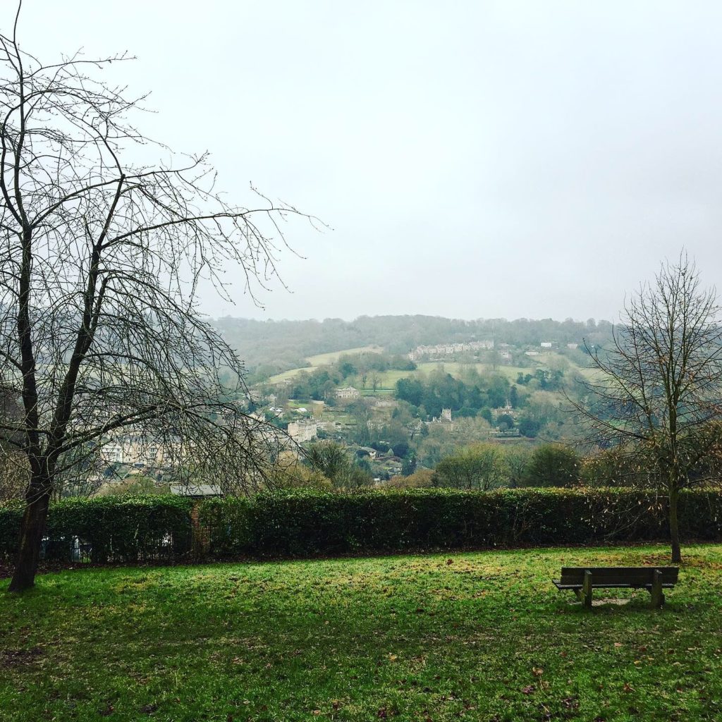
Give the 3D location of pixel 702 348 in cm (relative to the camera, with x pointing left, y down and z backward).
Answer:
(-799, -29, -1305)

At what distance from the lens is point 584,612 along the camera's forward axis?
792cm

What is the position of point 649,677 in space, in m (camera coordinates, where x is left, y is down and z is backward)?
(-2.78, 3.05, -5.37)

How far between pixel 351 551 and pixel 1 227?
11.3 meters

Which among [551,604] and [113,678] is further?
[551,604]

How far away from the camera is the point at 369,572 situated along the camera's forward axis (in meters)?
11.2

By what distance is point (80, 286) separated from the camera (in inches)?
273

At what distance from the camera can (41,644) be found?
262 inches

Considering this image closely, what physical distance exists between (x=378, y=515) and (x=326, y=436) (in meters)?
21.3

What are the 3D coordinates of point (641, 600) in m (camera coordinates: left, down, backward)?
(-4.27, 3.63, -8.48)

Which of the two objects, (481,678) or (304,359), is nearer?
(481,678)

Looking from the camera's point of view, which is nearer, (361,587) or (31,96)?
(31,96)

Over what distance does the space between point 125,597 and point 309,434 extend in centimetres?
1057

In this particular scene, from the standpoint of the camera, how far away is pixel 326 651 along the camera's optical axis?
630cm

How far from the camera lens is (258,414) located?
780 cm

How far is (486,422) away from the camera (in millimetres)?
61188

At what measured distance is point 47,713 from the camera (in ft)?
16.0

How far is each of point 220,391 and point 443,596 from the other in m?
4.87

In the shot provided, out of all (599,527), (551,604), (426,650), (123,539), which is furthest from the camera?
(599,527)

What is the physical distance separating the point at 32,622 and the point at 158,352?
161 inches

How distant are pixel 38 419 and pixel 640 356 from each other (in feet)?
38.7

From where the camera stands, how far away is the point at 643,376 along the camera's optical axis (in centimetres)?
1247

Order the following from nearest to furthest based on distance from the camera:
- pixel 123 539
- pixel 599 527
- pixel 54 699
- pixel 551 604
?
pixel 54 699 < pixel 551 604 < pixel 123 539 < pixel 599 527
